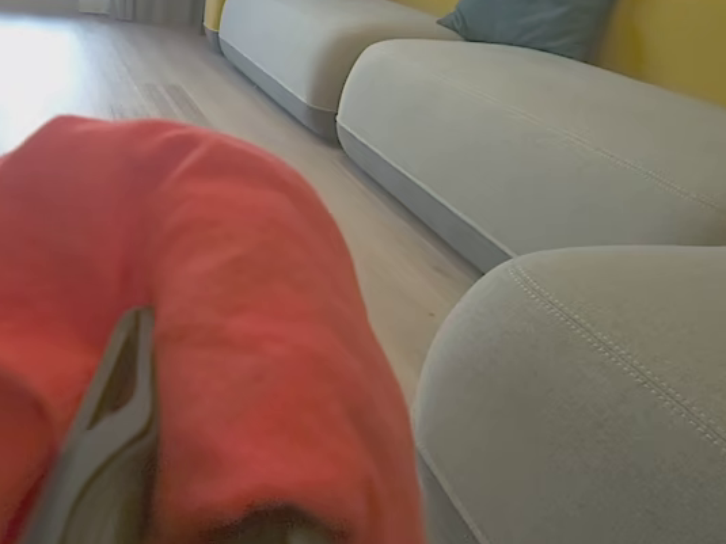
[request] Estimate the distance from the camera to the point at column 54, row 30. (in m)
[reply] roughly 2.800 metres
[request] Of the point at column 520, row 532 and the point at column 18, row 251, which lies nearer to the camera?
[reply] the point at column 18, row 251
[request] At what distance from the camera does the point at column 542, row 465 appear (m)?
[reply] roughly 0.592 metres
[request] Say whether the point at column 326, row 88 sits closer to the lens than the point at column 486, row 320 does.
[reply] no
[request] What is the depth value of the point at column 16, row 194 (m)?
[reply] roughly 0.105 metres
[request] What is the distance between the point at column 18, row 251 and the point at column 542, row 465, measured point to point (m)?
[reply] roughly 0.550 metres
[request] How far are the point at column 486, row 320 and the point at column 326, row 88 from each other (m)?
[reply] roughly 1.396 metres
